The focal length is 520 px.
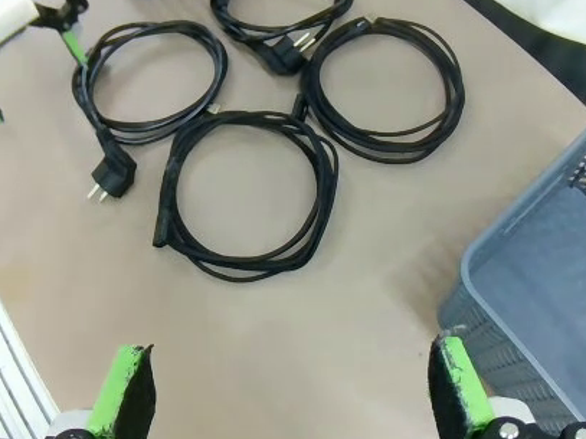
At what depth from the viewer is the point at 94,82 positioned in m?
0.518

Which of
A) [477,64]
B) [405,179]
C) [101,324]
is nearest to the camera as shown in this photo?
[101,324]

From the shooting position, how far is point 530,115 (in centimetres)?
49.4

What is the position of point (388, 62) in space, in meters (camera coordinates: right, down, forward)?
(0.100, -0.165, 0.524)

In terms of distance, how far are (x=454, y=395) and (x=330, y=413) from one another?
312 millimetres

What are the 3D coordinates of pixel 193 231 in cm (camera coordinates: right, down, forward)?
(-8.9, 1.1, 46.3)

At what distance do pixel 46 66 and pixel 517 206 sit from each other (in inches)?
20.52

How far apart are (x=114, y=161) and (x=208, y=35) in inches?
6.95

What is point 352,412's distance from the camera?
39.8cm

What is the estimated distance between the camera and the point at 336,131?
1.599 feet

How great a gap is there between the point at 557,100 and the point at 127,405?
0.534 m

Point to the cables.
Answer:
(244, 187)

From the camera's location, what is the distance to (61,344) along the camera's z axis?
426 mm

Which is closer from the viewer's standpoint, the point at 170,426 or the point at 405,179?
the point at 170,426

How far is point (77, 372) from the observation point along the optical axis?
0.417 meters

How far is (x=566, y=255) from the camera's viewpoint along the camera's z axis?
0.434 metres

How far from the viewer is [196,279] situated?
0.445 m

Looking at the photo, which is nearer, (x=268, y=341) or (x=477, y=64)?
(x=268, y=341)
